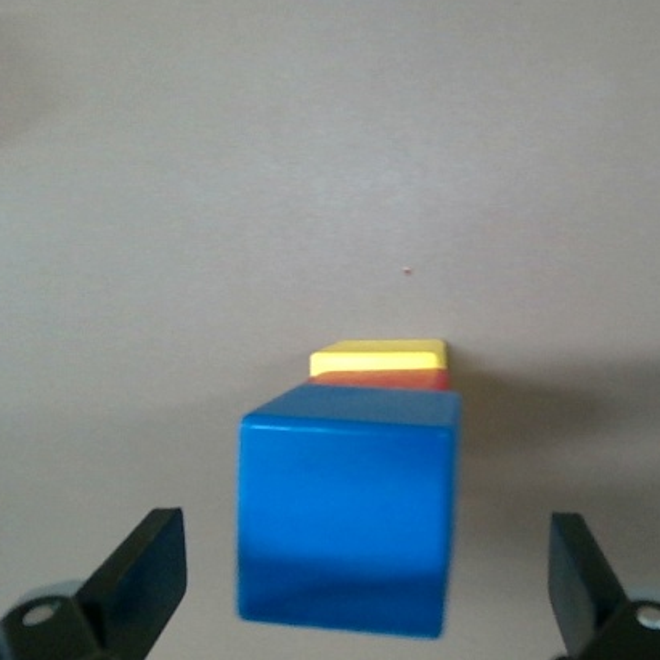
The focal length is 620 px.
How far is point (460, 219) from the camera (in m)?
0.283
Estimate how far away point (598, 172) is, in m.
0.275
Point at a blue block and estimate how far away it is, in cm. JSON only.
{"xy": [350, 503], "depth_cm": 13.9}
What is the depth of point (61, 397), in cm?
31.1
